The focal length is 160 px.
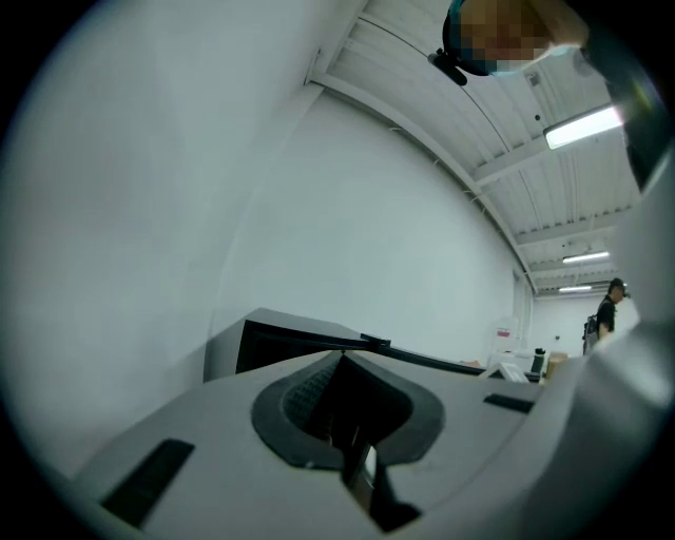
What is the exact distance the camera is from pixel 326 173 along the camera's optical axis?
861 millimetres

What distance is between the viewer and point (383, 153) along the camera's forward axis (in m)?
1.10

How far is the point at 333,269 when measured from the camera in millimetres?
798

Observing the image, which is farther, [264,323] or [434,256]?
[434,256]

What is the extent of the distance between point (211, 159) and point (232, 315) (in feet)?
2.19

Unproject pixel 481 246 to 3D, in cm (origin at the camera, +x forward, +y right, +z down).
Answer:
(157.9, 175.6, -29.8)

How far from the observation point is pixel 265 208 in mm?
694

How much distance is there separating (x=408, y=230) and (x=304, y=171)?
78.7 centimetres

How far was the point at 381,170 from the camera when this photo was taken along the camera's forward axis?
105.3 centimetres

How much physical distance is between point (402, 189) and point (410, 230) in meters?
0.34

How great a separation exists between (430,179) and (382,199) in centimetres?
79.0

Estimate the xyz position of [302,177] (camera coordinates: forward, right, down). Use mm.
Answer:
(795, -207, -512)

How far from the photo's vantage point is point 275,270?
68.2cm

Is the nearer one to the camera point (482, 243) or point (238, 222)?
point (238, 222)

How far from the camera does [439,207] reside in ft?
4.21

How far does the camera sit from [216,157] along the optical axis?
1.637ft

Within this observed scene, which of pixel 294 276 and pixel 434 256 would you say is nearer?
pixel 294 276
